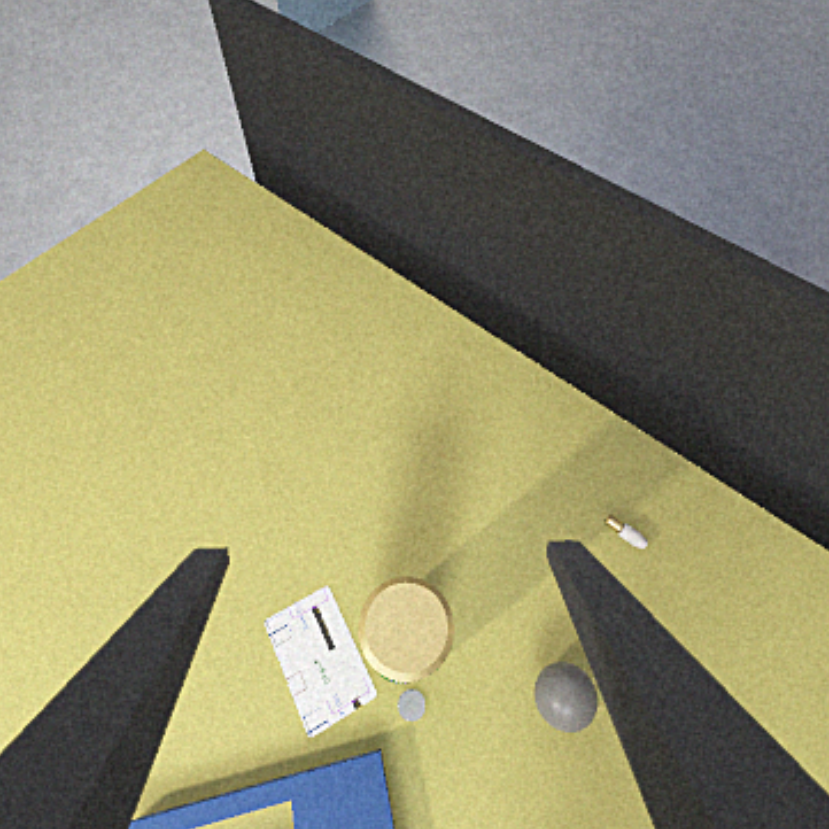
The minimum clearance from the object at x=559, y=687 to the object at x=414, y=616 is 71 mm.
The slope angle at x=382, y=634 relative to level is 0°.
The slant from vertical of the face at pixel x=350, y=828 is 90°.
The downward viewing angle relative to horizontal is 64°.
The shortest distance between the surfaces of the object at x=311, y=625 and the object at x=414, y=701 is 17 mm.
